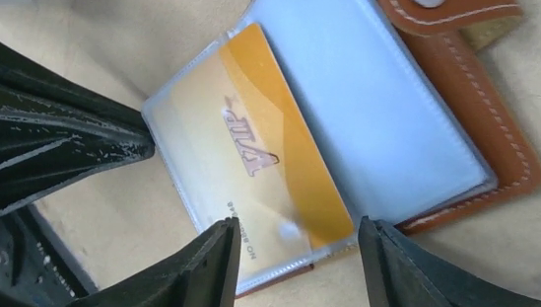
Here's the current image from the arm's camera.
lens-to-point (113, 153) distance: 20 cm
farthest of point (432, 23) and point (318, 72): point (318, 72)
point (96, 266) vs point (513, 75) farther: point (96, 266)
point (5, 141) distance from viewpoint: 18 cm
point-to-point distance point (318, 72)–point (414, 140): 4 cm
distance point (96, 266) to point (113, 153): 17 cm
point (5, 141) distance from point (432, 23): 16 cm
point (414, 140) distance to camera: 12 cm
